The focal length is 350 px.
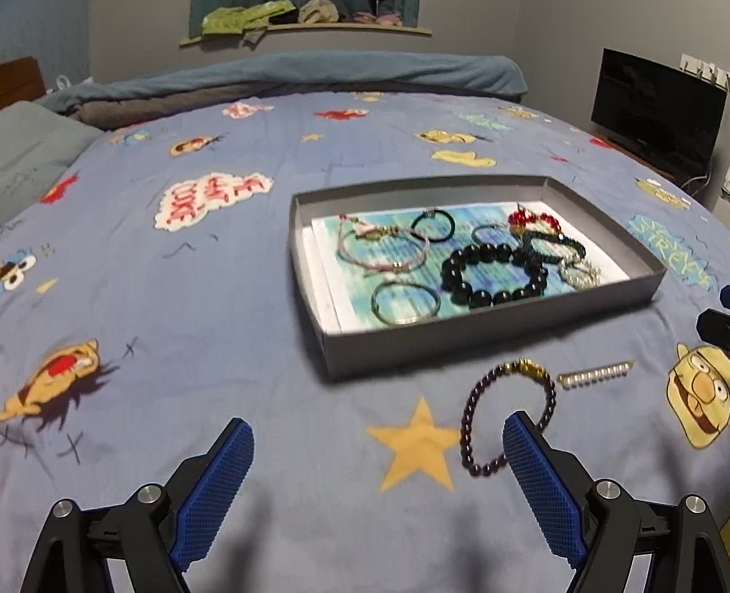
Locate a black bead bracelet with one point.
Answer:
[493,276]

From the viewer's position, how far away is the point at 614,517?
5.1 centimetres

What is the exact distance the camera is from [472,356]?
19.8cm

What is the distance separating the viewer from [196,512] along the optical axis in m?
0.07

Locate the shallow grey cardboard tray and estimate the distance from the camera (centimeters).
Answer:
(493,324), 19.1 centimeters

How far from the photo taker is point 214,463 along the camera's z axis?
3.23 inches

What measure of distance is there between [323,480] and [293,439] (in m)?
0.03

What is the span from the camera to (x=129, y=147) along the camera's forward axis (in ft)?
2.06

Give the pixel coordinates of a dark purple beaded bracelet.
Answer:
(505, 415)

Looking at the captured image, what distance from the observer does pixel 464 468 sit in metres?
0.15

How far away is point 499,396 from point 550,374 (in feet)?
0.13

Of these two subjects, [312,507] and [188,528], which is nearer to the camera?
[188,528]

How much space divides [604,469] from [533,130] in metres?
0.83

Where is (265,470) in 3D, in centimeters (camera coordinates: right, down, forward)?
(-4.9, 8.2, 14.7)

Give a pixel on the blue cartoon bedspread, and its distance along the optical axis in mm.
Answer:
(154, 316), 232 mm

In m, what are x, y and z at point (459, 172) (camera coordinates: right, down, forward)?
(0.124, -0.167, 0.435)

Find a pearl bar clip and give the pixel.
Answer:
[596,373]

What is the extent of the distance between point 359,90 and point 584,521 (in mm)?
1259

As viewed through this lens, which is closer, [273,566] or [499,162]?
[273,566]

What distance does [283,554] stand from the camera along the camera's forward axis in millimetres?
119

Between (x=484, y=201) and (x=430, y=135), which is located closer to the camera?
(x=484, y=201)

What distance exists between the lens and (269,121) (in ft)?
2.29
